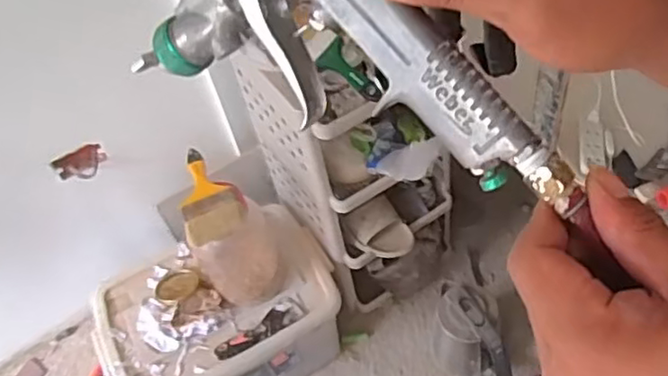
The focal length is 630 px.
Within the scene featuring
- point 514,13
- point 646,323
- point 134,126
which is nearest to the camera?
point 646,323

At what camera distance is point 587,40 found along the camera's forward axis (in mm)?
225

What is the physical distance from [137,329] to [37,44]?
580 millimetres

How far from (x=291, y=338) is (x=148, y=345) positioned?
28.7cm

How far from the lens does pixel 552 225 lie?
23.9 centimetres

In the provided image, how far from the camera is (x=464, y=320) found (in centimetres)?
126.2

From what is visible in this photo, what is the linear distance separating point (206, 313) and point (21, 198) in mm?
441

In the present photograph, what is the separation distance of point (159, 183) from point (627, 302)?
4.375 feet

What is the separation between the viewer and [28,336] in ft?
5.255

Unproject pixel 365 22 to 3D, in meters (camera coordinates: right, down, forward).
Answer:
(0.013, -0.064, 0.247)

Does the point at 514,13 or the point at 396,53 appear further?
the point at 396,53

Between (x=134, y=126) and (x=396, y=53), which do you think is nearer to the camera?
(x=396, y=53)

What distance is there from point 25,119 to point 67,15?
220mm

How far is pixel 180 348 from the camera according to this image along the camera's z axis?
130.8cm

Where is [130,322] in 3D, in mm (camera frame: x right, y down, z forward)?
(-418, 280, 1362)

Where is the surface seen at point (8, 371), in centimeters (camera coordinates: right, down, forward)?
(-78.2, 44.8, 162.1)

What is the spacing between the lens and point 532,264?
228mm

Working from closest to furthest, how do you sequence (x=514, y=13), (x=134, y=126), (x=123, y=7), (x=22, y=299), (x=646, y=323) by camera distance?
(x=646, y=323) < (x=514, y=13) < (x=123, y=7) < (x=134, y=126) < (x=22, y=299)

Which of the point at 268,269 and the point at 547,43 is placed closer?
the point at 547,43

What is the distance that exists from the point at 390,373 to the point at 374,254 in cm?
31.7

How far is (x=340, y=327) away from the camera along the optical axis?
1.576 meters

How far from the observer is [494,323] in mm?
1269

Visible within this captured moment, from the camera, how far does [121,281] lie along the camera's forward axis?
1446 millimetres
